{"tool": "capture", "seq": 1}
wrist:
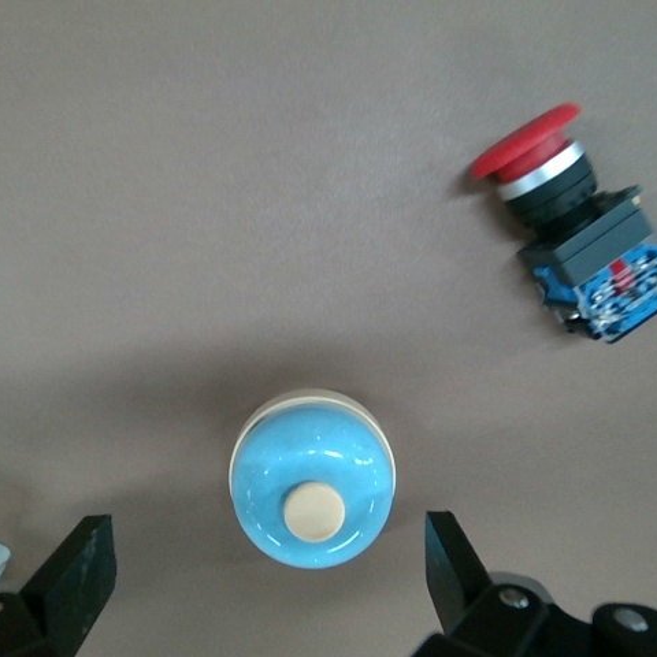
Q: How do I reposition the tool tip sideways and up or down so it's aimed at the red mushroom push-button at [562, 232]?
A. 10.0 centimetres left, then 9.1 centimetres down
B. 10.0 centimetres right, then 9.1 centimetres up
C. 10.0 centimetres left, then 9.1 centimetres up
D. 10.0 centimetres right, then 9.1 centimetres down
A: B
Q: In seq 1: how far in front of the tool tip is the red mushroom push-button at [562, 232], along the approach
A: 2.7 centimetres
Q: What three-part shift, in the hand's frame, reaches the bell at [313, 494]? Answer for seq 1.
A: 1.4 centimetres right, then 0.6 centimetres up, then 0.8 centimetres forward
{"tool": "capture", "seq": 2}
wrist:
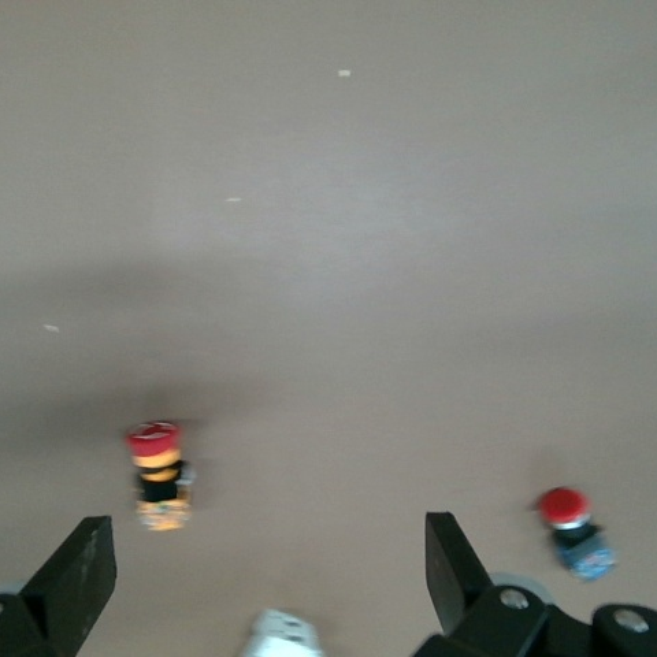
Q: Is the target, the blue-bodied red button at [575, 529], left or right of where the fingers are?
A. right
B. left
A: A
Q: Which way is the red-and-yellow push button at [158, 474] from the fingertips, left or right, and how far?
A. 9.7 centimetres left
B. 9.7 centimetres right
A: A
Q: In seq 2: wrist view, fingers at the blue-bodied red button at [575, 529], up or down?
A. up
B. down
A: B
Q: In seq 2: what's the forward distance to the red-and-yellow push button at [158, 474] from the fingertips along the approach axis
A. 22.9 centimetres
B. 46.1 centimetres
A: A
